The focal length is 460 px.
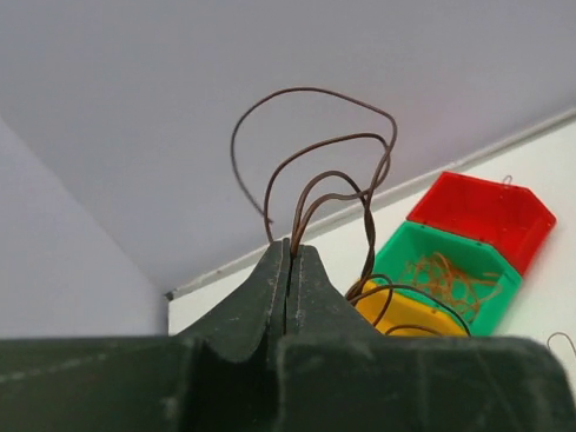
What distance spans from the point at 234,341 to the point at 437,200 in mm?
698

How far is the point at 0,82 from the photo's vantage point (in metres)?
0.633

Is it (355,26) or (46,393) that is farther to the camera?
(355,26)

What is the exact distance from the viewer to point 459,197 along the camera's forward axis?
0.737m

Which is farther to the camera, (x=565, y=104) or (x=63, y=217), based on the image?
(x=565, y=104)

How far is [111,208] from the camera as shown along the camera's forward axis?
0.790 meters

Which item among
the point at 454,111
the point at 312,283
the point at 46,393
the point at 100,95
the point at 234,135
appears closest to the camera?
the point at 46,393

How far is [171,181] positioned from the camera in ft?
2.568

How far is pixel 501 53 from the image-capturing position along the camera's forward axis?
2.468 ft

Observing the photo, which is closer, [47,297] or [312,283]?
[312,283]

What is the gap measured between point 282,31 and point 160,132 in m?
0.242

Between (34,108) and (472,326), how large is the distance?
66.3 centimetres

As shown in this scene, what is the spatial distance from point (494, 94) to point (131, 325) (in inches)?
29.09

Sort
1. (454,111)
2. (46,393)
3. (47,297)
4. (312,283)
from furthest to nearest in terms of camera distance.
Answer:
1. (454,111)
2. (47,297)
3. (312,283)
4. (46,393)

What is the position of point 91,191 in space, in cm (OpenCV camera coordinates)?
(-31.8, -4.1, 76.2)

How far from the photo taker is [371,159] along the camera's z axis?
0.835 metres

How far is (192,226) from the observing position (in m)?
0.847

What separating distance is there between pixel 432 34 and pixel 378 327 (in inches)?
18.22

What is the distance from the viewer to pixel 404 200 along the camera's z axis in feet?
2.758

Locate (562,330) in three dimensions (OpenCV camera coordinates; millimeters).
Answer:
(345, 144, 561)

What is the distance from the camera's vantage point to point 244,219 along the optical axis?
0.862 m

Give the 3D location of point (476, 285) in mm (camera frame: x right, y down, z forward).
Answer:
(269, 99, 646)

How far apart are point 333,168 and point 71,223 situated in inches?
17.29
